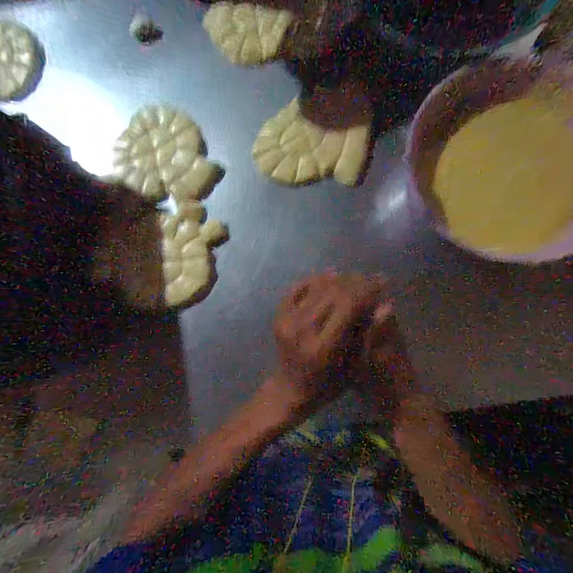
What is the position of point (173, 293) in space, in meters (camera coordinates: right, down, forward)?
(-0.193, 0.012, 0.535)

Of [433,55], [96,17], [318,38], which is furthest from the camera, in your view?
[96,17]

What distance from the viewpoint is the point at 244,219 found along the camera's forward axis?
56.0 centimetres

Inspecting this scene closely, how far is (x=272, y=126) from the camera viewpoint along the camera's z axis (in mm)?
555

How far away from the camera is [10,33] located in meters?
0.608

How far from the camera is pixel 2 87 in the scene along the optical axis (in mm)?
594

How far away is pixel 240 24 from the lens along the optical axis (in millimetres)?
573

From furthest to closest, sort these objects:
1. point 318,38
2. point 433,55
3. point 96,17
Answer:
point 96,17 > point 318,38 > point 433,55

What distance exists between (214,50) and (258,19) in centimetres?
9.5

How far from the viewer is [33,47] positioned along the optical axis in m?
0.608

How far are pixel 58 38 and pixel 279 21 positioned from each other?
16.93 inches

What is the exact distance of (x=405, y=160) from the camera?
1.655ft

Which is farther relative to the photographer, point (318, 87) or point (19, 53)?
point (19, 53)

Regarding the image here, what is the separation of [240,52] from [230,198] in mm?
273

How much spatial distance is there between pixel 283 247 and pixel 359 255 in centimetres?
13.3

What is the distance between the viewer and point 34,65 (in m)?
0.609

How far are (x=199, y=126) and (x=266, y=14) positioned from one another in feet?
0.756

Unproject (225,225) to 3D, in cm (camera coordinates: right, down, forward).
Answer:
(-10.9, -10.8, 55.7)

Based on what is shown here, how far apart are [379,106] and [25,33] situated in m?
0.695

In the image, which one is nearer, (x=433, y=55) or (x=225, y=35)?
(x=433, y=55)

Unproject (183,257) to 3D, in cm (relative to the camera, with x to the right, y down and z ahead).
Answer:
(-17.9, -5.0, 54.6)

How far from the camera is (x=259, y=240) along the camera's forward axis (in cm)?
56.4

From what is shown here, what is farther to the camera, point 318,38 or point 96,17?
point 96,17
